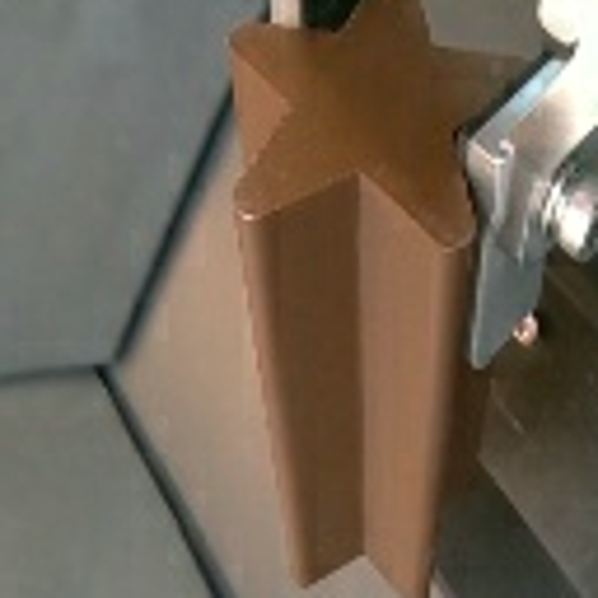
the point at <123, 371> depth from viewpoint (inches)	17.9
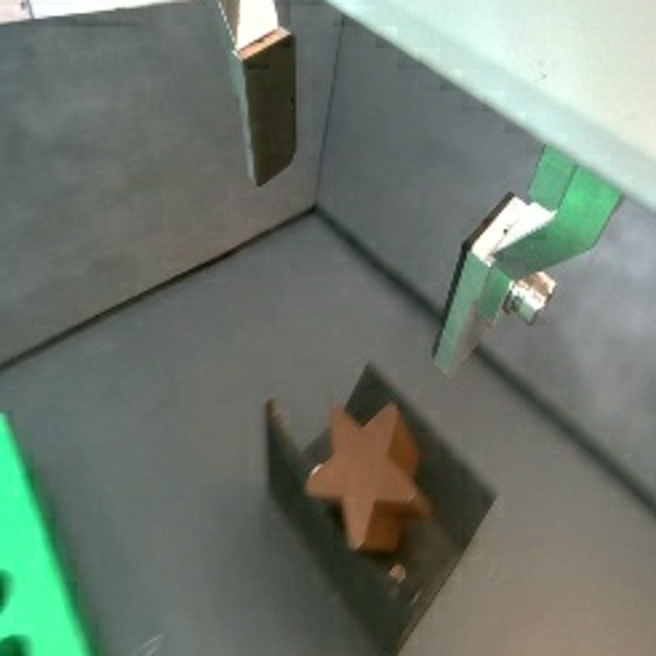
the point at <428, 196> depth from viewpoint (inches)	18.1
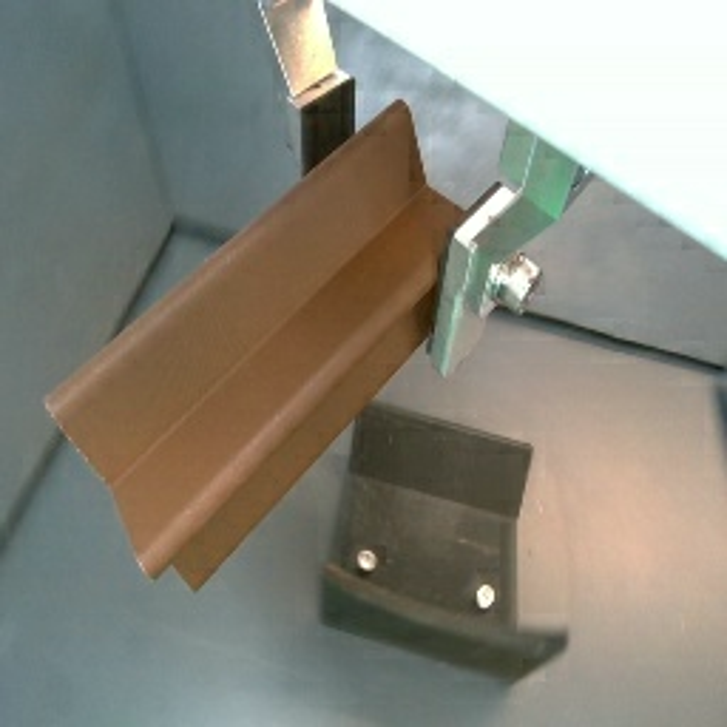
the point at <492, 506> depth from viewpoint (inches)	11.9
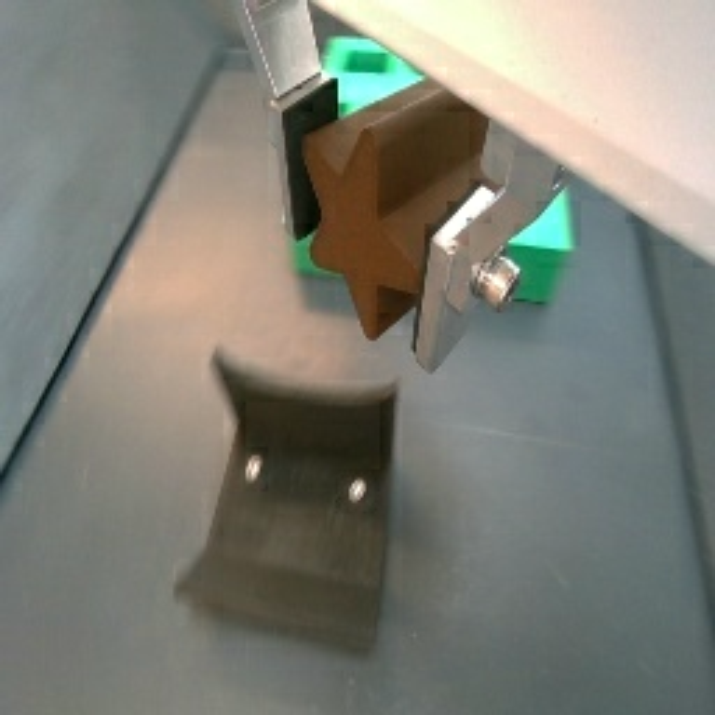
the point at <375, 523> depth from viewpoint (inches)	11.6
